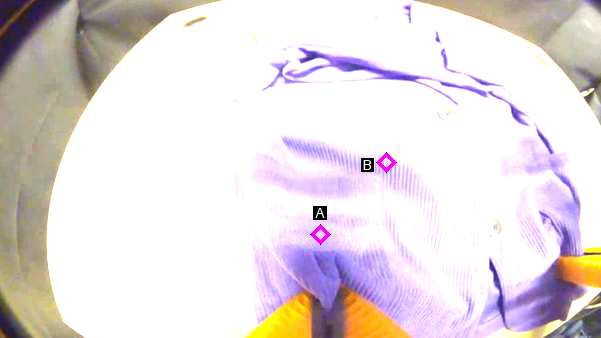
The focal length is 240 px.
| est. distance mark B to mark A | 81 mm. |
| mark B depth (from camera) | 175 mm. |
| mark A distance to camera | 154 mm. |
